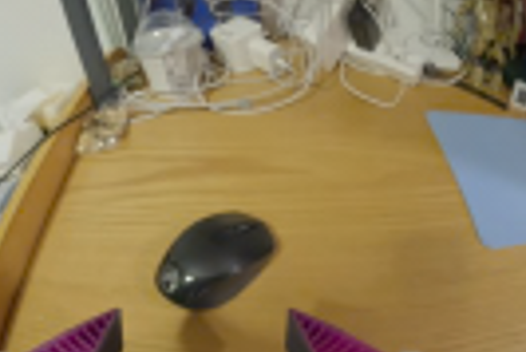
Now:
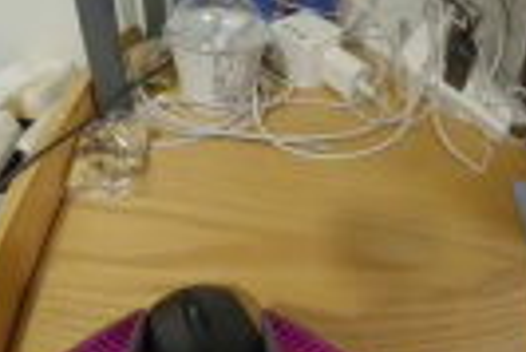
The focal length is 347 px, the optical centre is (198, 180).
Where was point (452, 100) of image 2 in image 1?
[368, 60]
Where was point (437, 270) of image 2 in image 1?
[332, 171]
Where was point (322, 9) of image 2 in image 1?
[250, 13]
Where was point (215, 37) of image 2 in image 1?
[162, 45]
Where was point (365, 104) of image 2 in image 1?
[285, 75]
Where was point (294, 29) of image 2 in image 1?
[224, 31]
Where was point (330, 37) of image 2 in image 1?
[250, 32]
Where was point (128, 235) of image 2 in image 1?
[115, 171]
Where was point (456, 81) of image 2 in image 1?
[364, 43]
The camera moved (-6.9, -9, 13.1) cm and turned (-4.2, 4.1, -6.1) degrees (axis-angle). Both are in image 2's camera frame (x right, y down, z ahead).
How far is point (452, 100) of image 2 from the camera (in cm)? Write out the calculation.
In image 1: (368, 60)
Lens distortion: too large to triangulate
Depth: about 32.1 cm
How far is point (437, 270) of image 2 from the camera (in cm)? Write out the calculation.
In image 1: (332, 171)
Lens distortion: too large to triangulate
Depth: about 21.1 cm
